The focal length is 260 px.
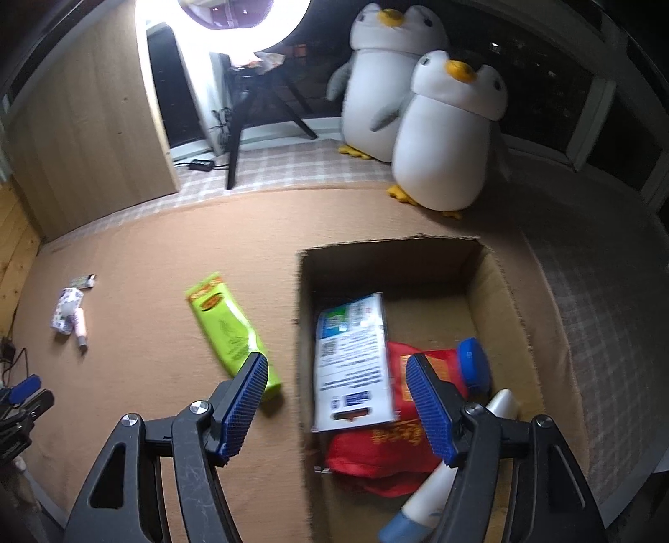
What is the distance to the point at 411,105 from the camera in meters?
0.219

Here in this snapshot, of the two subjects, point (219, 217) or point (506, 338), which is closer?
point (506, 338)

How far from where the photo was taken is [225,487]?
16.3cm

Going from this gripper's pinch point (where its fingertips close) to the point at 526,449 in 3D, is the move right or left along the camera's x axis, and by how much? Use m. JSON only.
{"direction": "right", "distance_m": 0.062}

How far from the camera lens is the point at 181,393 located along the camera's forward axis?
0.681 feet

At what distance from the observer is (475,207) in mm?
317

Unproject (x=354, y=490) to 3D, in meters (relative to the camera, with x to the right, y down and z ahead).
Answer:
(0.013, 0.139, 0.139)

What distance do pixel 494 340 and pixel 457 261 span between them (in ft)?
0.271

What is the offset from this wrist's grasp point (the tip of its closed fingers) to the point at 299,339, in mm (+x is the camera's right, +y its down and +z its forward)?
(-26, -3, 41)

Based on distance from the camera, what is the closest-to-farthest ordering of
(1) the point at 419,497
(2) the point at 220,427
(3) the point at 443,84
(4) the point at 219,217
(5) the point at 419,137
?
1. (2) the point at 220,427
2. (1) the point at 419,497
3. (3) the point at 443,84
4. (5) the point at 419,137
5. (4) the point at 219,217

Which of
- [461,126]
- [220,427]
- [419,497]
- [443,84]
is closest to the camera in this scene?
[220,427]

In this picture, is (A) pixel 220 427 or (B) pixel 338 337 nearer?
(A) pixel 220 427

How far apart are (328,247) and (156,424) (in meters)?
0.171

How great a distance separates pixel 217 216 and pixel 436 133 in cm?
29.8

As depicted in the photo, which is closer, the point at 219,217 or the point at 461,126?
the point at 461,126

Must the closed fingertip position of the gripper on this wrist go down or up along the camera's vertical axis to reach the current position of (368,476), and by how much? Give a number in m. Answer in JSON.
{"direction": "down", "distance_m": 0.085}

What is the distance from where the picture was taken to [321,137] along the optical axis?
16.88 inches

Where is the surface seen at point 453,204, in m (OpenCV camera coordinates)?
(0.144, -0.105, 0.281)

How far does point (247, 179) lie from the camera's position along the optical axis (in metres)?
0.370

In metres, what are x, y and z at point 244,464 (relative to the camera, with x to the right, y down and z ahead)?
(-0.079, 0.152, 0.177)

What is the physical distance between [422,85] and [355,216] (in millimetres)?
181

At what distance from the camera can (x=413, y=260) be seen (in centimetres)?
22.3

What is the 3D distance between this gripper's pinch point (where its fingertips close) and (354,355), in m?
0.057

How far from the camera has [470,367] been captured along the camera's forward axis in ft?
0.559

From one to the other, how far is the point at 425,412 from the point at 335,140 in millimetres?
466

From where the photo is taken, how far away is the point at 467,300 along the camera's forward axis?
0.778 ft

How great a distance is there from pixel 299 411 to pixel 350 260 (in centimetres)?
12.8
